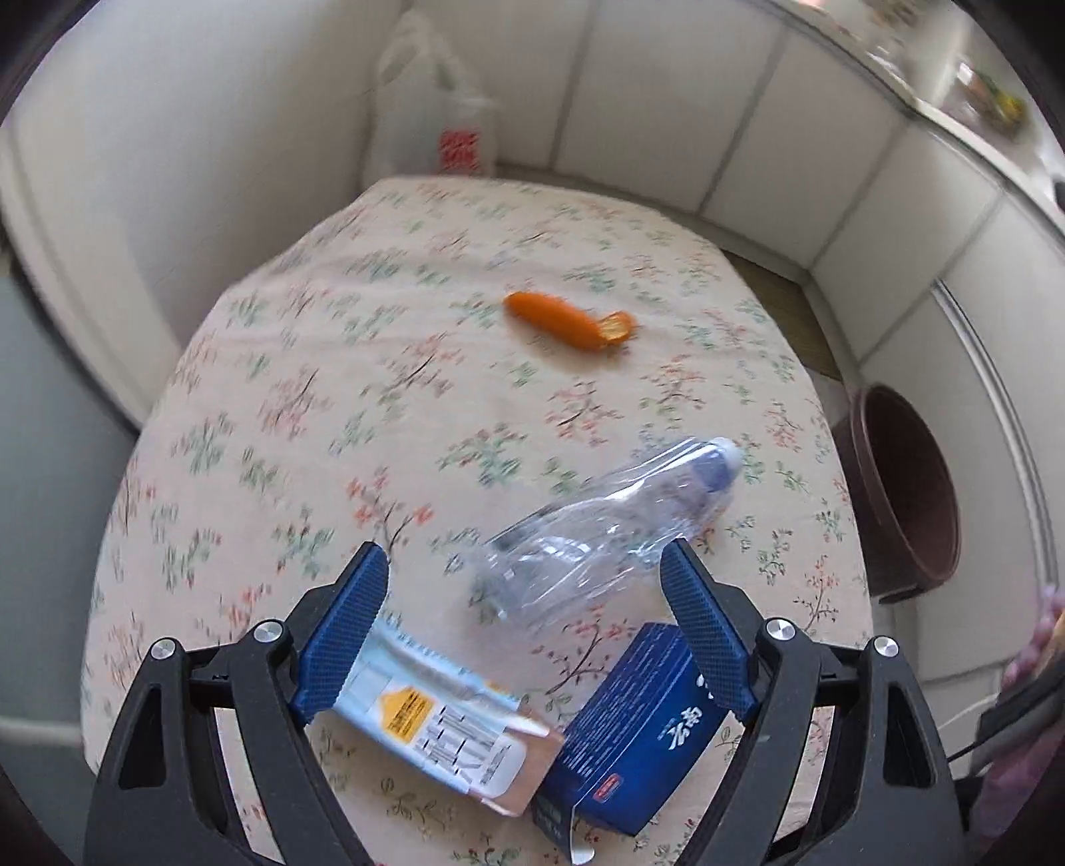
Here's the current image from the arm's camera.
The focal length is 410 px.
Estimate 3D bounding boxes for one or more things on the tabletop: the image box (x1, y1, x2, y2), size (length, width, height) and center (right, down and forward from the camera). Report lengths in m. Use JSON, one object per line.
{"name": "orange carrot", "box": [504, 292, 636, 350], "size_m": [0.106, 0.041, 0.023], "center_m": [0.030, -0.087, 0.319]}

